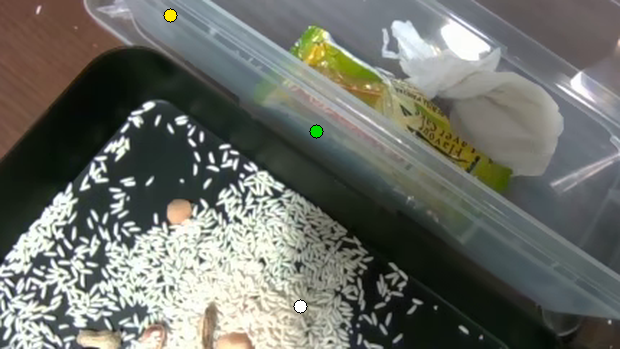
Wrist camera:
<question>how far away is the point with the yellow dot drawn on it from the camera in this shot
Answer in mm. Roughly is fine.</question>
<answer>207</answer>
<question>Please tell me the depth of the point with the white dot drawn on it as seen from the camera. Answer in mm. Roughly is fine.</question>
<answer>238</answer>
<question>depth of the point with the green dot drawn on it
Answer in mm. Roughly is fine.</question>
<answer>228</answer>
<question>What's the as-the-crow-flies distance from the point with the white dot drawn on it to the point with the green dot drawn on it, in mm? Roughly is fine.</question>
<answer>89</answer>
